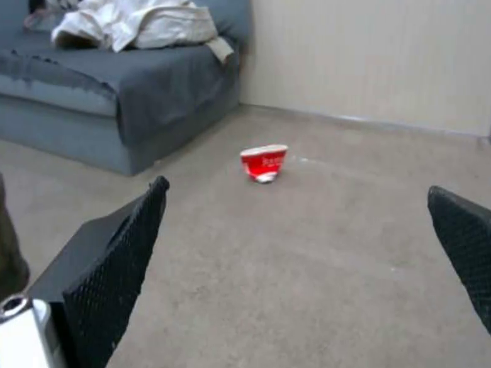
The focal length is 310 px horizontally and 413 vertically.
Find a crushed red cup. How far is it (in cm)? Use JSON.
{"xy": [262, 161], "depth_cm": 101.3}
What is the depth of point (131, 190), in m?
1.031
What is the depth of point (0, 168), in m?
1.164
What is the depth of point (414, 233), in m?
0.796
